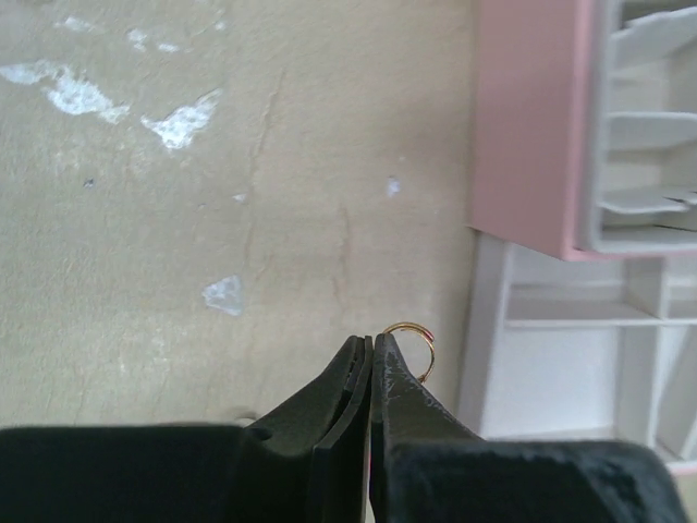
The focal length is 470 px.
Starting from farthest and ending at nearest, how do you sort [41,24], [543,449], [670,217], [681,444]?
1. [681,444]
2. [41,24]
3. [670,217]
4. [543,449]

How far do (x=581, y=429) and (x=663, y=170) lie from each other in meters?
0.146

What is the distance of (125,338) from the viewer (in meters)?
0.202

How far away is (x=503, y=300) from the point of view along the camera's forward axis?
0.185 meters

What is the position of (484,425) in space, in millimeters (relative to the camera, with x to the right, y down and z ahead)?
(60, 73, 201)

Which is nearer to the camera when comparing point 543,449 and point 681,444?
point 543,449

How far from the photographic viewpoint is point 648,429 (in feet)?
0.713

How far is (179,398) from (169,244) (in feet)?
0.221

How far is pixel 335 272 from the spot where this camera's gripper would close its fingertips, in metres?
0.065

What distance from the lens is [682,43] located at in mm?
143

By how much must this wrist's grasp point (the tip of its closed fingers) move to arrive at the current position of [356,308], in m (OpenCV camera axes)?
(-0.004, -0.005, 0.065)

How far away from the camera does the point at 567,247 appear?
135 millimetres

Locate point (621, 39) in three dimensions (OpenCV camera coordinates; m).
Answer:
(0.079, -0.064, 0.128)

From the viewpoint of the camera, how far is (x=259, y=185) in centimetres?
19.6

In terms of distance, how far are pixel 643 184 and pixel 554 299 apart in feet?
0.239

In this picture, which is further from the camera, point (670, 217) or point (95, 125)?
point (95, 125)

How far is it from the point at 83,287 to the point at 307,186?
0.097m

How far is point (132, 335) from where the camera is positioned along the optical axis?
0.202 meters

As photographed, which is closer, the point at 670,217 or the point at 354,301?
the point at 670,217

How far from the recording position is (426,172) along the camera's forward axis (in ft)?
0.669

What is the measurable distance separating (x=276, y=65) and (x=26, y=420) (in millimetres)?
175

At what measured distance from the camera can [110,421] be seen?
0.208 metres

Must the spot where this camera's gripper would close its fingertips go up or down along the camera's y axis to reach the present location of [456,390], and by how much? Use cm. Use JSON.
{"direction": "down", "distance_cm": 3.8}

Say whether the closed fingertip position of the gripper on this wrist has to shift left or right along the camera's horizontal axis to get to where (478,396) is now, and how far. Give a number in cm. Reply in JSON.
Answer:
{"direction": "right", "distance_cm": 5.0}

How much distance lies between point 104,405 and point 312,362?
3.45 inches

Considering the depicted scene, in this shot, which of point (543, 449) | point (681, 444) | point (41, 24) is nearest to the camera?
point (543, 449)

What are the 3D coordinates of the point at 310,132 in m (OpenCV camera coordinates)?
(-0.015, -0.053, 0.194)
